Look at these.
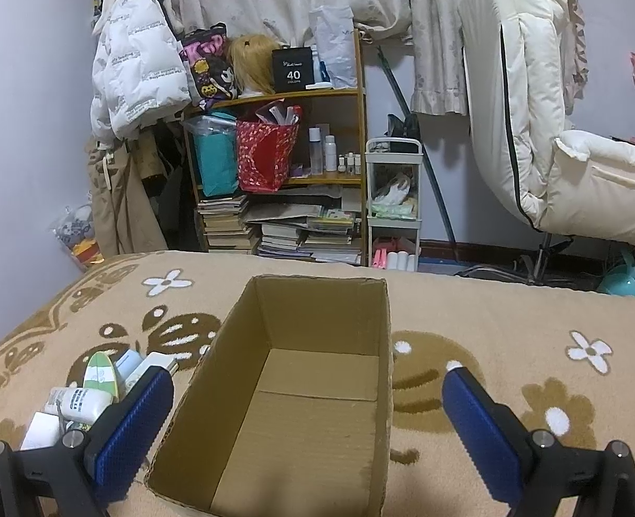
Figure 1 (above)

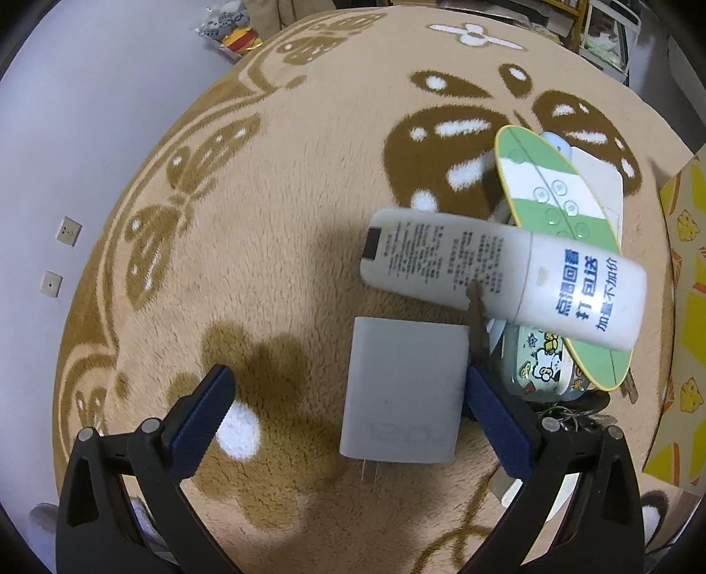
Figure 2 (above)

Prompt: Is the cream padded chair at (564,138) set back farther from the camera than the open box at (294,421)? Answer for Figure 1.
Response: Yes.

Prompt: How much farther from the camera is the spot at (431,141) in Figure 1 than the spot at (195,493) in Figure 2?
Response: 114.2 cm.

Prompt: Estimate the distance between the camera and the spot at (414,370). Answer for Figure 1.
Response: 35.5 cm.

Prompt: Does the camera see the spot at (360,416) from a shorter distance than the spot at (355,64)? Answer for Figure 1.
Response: Yes.

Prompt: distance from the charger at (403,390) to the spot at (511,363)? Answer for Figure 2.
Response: 5.1 cm.

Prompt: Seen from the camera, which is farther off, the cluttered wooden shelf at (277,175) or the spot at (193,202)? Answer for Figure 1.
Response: The spot at (193,202).

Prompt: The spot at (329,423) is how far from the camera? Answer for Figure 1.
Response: 29.7 cm.

